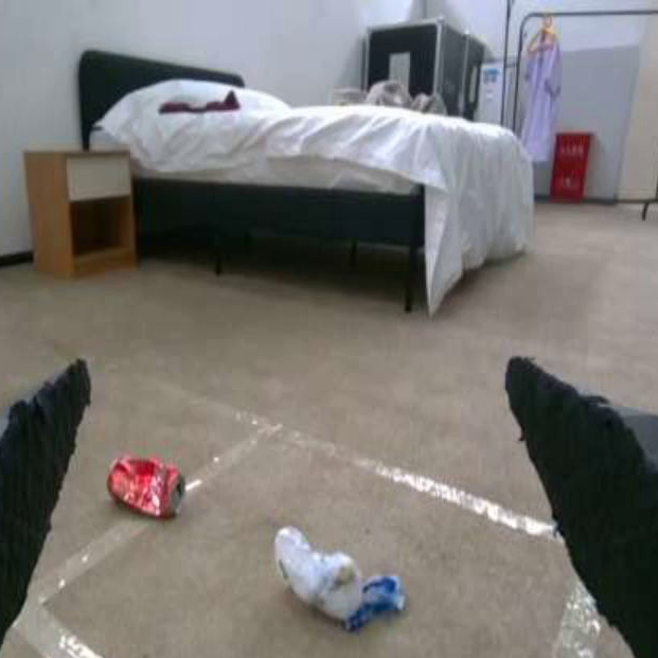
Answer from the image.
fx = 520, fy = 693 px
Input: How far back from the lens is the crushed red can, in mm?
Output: 899 millimeters.
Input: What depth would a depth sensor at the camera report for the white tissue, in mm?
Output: 680 millimeters.
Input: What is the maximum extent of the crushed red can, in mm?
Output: 139 millimeters.
